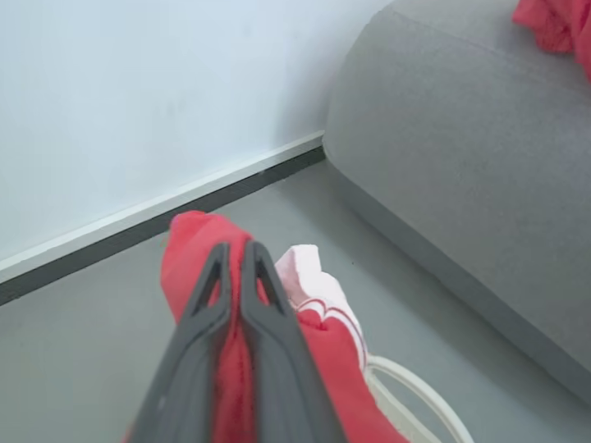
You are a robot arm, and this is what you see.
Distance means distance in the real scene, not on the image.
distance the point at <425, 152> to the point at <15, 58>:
0.427m.
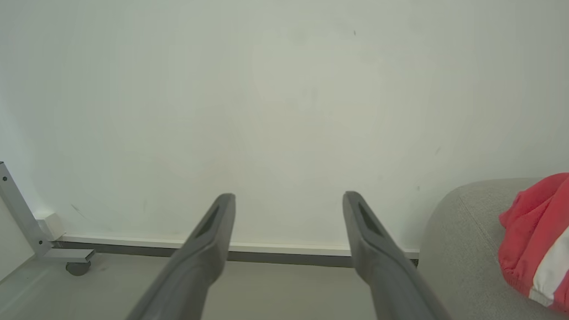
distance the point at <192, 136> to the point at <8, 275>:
0.625m.
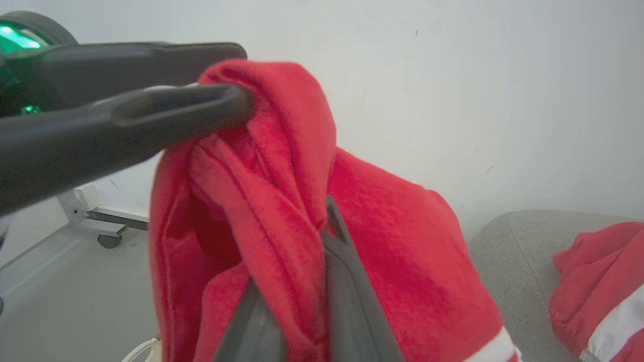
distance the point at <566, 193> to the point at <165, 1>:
0.876m.
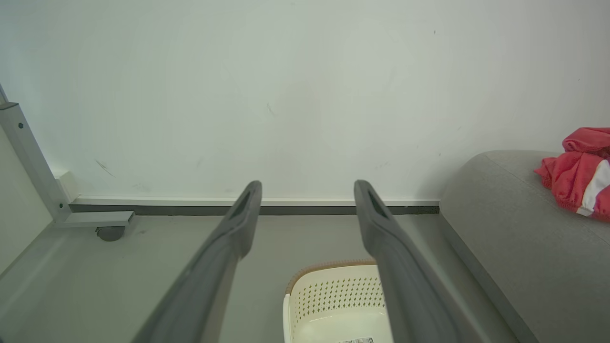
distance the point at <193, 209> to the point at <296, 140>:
0.372m.
